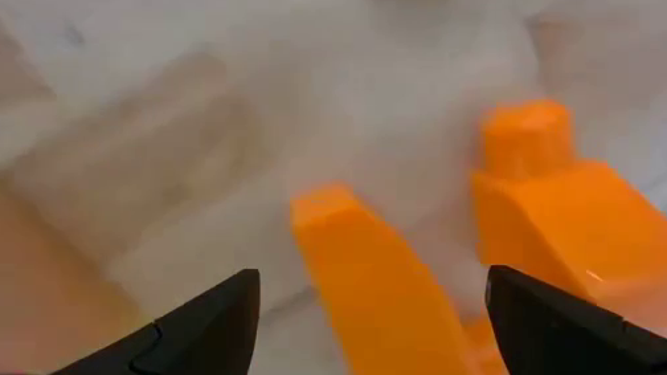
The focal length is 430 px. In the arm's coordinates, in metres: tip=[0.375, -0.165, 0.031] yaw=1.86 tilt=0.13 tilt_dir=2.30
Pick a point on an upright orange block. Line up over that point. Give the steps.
Upright orange block: pixel (387, 313)
Going straight down, the gripper lands at: (367, 266)
Offset right in the picture ≈ 0.007 m
Offset up in the picture ≈ -0.015 m
Picture right, in the arm's axes = (cos(yaw), sin(yaw)) = (cos(1.86), sin(1.86)) = (-0.285, 0.958)
Picture up, in the arm's axes = (-sin(yaw), cos(yaw)) = (-0.958, -0.285)
Move = offset right × picture right + offset up × picture up = 0.007 × (-0.285, 0.958) + (-0.015) × (-0.958, -0.285) = (0.012, 0.011) m
New position = tip + move = (0.375, -0.165) + (0.012, 0.011) = (0.387, -0.154) m
Distance to move = √(0.012² + 0.011²) = 0.016 m
Lined up before moving (within 0.02 m)? 0.016 < 0.02, so yes
